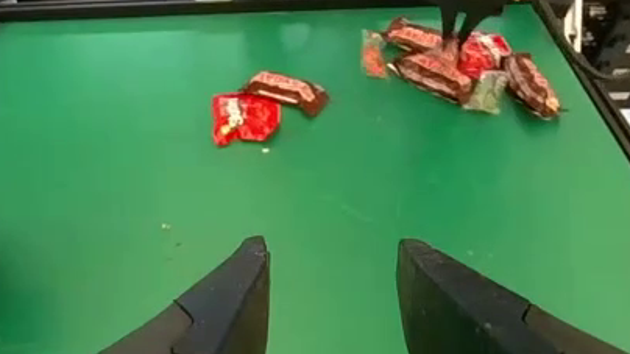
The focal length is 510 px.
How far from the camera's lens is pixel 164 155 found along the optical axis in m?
0.488

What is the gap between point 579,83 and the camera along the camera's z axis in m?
0.574

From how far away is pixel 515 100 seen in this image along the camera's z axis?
552mm

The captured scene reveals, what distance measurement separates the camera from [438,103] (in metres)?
0.547

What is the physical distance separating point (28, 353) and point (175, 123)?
10.06 inches

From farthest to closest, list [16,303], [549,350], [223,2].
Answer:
1. [223,2]
2. [16,303]
3. [549,350]

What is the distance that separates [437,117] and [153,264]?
317 millimetres

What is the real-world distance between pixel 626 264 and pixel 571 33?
0.307 metres

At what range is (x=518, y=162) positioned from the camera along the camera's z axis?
1.624ft

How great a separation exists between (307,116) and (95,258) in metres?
0.250

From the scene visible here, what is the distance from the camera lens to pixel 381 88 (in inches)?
22.13

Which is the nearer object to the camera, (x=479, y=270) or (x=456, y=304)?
(x=456, y=304)

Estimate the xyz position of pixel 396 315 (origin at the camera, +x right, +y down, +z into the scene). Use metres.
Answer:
(0.061, 0.105, 0.388)

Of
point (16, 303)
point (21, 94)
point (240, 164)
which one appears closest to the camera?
point (16, 303)

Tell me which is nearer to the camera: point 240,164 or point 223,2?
point 240,164

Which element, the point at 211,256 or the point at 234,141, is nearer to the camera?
the point at 211,256

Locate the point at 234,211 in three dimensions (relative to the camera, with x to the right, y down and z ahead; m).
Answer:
(-0.072, 0.031, 0.447)

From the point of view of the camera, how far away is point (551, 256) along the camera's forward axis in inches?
16.84

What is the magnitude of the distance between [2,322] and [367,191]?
32.1 cm

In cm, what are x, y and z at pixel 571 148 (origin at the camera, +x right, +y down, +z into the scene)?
(24.6, -2.7, 50.9)

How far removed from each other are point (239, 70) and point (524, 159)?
0.314 m

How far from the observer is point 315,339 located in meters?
0.373

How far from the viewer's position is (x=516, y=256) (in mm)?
426
